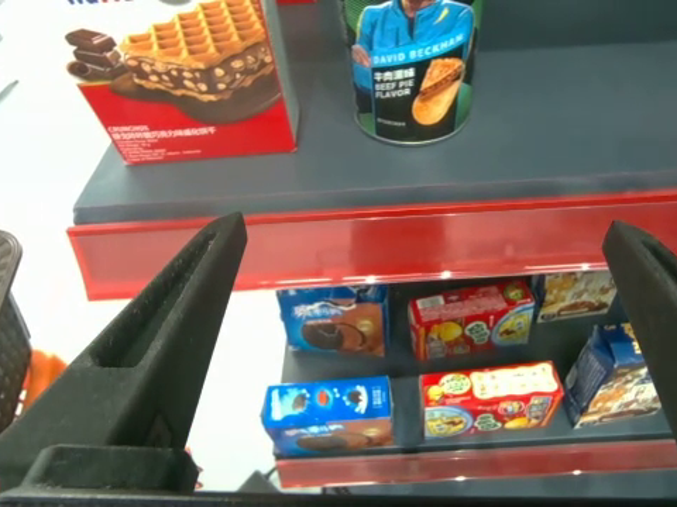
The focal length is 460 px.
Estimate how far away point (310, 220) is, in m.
0.22
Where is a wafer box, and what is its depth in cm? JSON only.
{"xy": [185, 71], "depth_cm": 20.7}
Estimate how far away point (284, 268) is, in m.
0.23
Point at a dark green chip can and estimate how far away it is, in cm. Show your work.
Pixel: (413, 71)
Opposite edges: (353, 72), (473, 72)
Size in the image = 473 - 353 = 120 px
Physical size ~ 5.9 cm
Distance from the camera = focal length * physical size / size in the image = 460 * 5.9 / 120 = 22.6 cm
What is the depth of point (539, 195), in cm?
23.0
